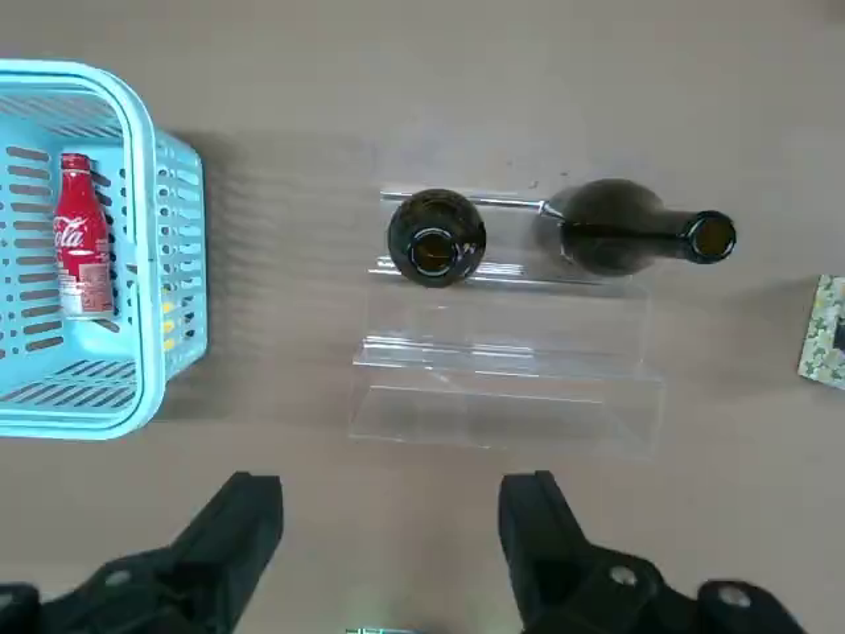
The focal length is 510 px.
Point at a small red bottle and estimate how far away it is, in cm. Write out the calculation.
Location: (81, 245)
Endpoints: (73, 154), (90, 318)
Apparent size = √((90 − 73)² + (318 − 154)²) = 165 px
Physical size ≈ 18.2 cm
Depth = focal length × physical size / apparent size = 510 × 18.2 / 165 = 56.3 cm
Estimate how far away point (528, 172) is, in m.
0.577
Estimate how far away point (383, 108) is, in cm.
57.2
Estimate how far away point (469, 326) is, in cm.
60.9
